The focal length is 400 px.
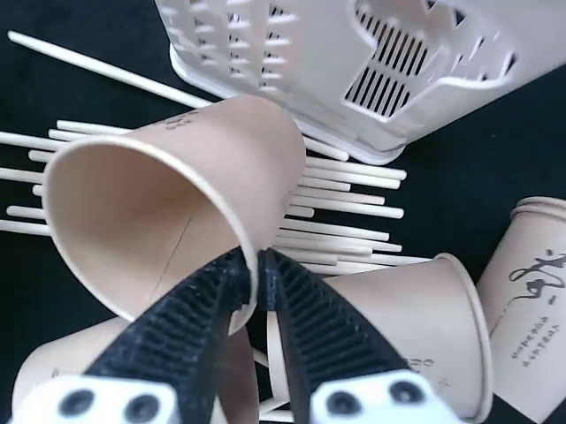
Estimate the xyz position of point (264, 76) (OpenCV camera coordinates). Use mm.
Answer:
(-6, -58, 179)

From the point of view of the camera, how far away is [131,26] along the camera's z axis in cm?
22.2

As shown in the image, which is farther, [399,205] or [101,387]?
[399,205]

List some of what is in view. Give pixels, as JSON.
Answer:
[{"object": "paper cup", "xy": [169, 203]}]

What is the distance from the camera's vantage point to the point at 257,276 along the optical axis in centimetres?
12.6

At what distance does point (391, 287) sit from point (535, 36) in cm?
10.0

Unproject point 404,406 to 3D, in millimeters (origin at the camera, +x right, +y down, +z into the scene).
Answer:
(23, 37, 74)

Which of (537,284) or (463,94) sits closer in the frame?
(463,94)

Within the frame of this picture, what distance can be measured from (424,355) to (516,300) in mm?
68

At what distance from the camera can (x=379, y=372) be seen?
0.084 m

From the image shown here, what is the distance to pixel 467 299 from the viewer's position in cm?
15.3

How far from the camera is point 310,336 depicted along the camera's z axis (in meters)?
0.093

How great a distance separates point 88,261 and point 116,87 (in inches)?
4.30

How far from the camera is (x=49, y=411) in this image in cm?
7.0

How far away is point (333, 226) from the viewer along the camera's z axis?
0.220 m

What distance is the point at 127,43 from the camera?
0.221 metres

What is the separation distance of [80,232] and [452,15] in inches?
7.35
